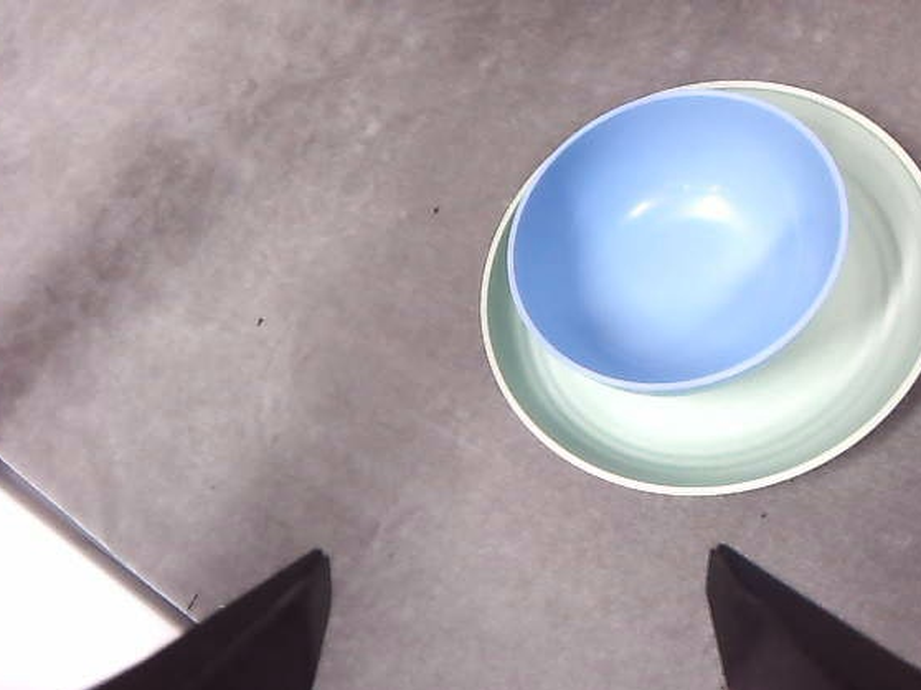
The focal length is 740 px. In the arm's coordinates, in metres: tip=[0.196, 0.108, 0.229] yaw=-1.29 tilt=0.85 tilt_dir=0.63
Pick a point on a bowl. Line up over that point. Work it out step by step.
Bowl: pixel (680, 231)
Where the gripper would land: (704, 662)
Offset right in the image ≈ 0.009 m (measured in the arm's xy plane; from this camera angle, the point appears left of the landing spot)
Offset up in the image ≈ 0.201 m
Image right, in the arm's axes = (cos(yaw), sin(yaw)) = (cos(-1.29), sin(-1.29)) = (0.277, -0.961)
Image up, in the arm's axes = (-sin(yaw), cos(yaw)) = (0.961, 0.277)
Move = offset right × image right + offset up × image up = 0.009 × (0.277, -0.961) + 0.201 × (0.961, 0.277) = (0.196, 0.047) m
Goal = tip + move = (0.196, 0.108) + (0.196, 0.047) = (0.392, 0.155) m
Distance to move = √(0.196² + 0.047²) = 0.202 m
Lined up already (within 0.02 m)? 0.202 ≥ 0.02, so no
